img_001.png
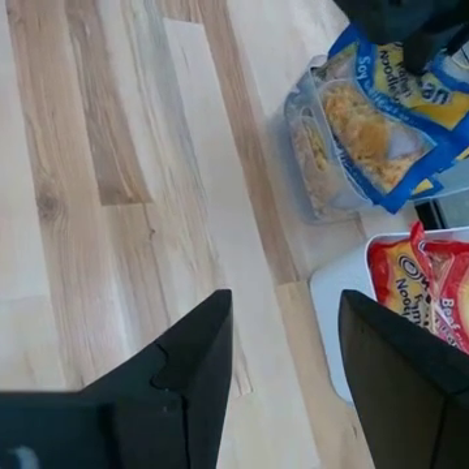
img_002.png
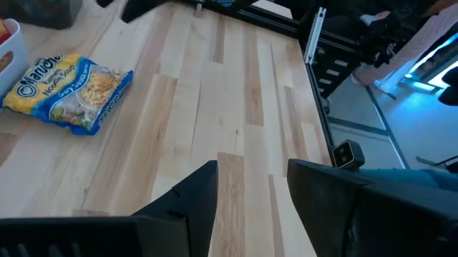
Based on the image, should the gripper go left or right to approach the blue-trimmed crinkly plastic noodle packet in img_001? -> Right
